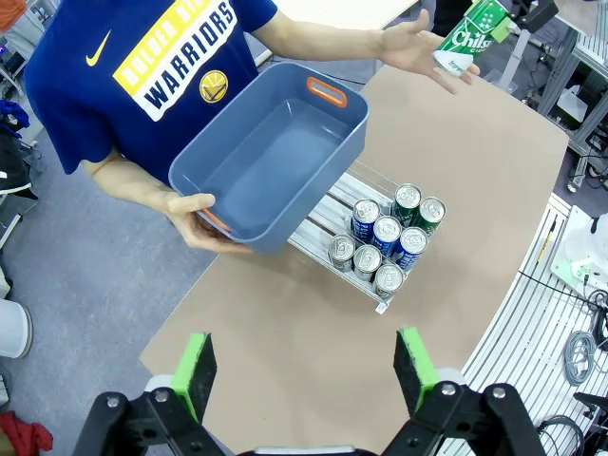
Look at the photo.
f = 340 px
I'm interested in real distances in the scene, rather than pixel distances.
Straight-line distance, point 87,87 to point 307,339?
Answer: approx 0.643 metres
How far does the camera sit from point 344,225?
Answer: Maybe 0.771 metres.
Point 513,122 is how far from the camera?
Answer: That's 0.809 metres.
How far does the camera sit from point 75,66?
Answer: It's 0.419 metres away.
